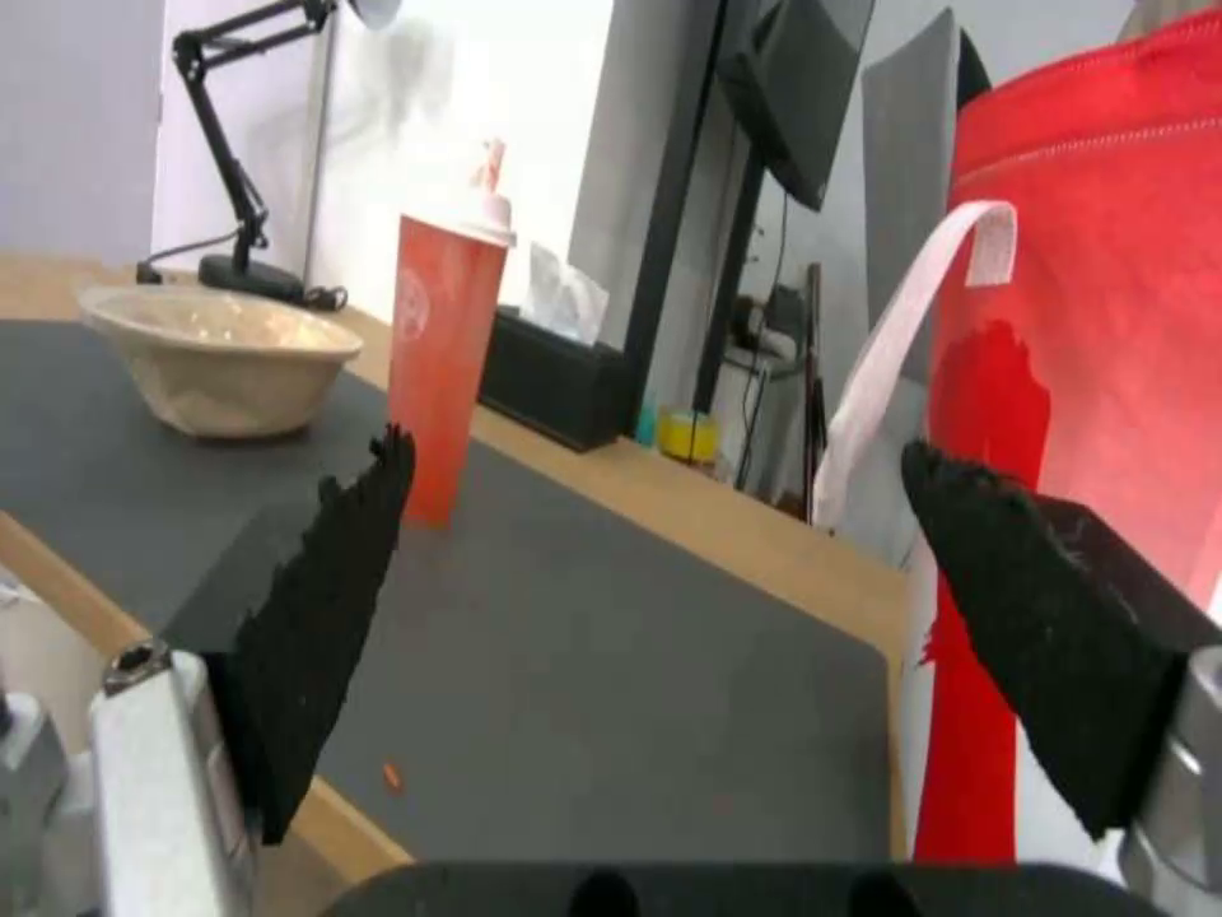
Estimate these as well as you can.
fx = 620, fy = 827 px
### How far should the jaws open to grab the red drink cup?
Approximately 3 inches

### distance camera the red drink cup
Approximately 17 inches

